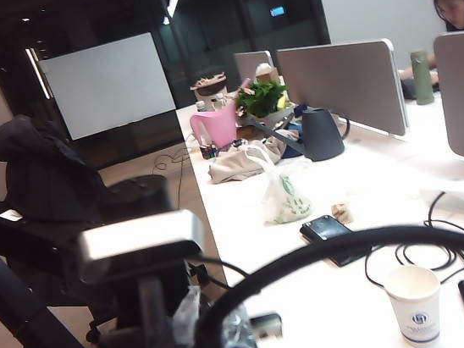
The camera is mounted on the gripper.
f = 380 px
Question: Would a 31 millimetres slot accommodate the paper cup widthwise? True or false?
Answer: false

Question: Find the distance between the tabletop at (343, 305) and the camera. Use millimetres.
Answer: 670 millimetres

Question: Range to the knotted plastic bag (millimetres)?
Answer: 1007 millimetres

